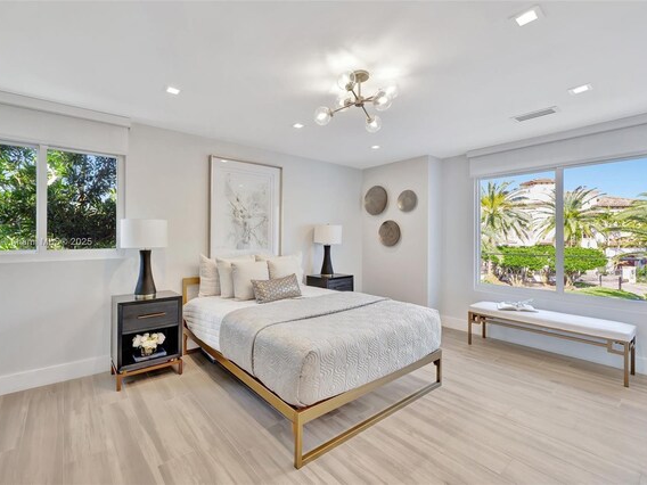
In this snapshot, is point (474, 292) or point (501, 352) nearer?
point (501, 352)

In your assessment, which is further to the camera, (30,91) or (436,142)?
(436,142)

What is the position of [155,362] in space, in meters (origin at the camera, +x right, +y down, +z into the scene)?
(-1.60, 1.14, 2.86)

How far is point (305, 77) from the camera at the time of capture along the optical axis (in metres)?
2.36

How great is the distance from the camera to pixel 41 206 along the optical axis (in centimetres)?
282

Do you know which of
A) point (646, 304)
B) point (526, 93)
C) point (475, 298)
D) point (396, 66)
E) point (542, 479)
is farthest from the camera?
point (475, 298)

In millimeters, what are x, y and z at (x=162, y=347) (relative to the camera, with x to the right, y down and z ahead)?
(-1671, 1089, 3121)

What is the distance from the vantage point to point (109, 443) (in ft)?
6.48

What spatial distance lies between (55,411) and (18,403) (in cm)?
41

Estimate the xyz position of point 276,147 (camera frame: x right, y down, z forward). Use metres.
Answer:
(-0.65, -1.30, 4.19)

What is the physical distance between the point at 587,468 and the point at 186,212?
157 inches

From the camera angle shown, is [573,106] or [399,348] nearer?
[399,348]

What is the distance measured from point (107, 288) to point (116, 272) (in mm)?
179

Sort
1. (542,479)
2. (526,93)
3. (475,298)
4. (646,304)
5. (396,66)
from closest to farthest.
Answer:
(542,479) → (396,66) → (526,93) → (646,304) → (475,298)

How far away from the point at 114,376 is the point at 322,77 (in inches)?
132

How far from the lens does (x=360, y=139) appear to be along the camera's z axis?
12.8 ft

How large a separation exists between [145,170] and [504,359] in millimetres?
4520

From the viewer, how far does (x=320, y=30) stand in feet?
5.97

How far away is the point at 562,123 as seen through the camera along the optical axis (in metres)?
3.36

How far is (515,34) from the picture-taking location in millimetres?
1905

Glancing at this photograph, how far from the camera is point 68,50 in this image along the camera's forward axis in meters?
1.96

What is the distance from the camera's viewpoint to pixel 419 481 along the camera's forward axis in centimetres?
176

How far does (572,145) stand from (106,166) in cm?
517
